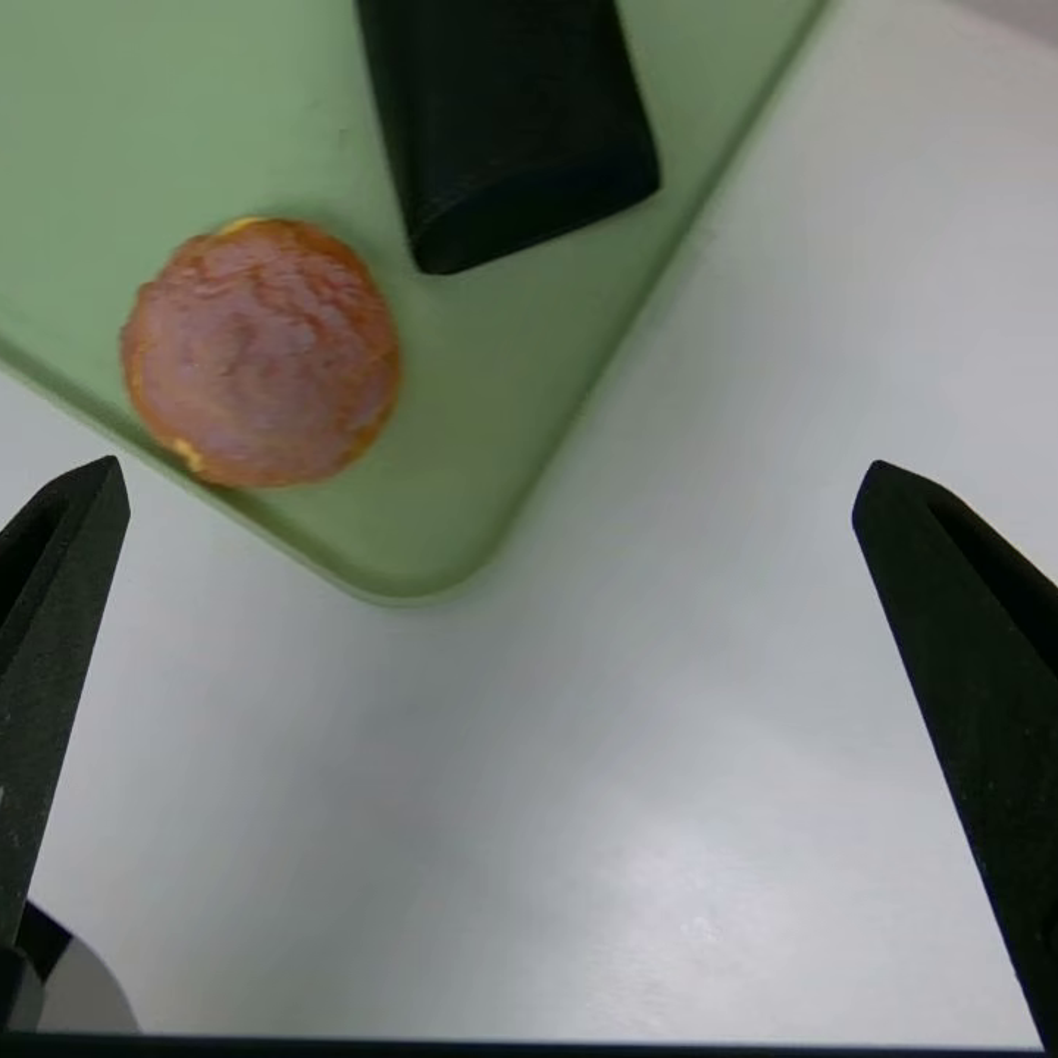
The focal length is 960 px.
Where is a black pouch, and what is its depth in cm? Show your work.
Pixel: (512, 115)
Edges: (385, 142), (632, 76)
Size in the image = √((632 - 385)² + (142 - 76)²) = 256 px
Actual size ≈ 6.8 cm
Depth = focal length × actual size / size in the image = 960 × 6.8 / 256 = 25.5 cm
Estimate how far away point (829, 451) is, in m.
0.263
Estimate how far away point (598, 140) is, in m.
0.250
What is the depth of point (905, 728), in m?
0.257
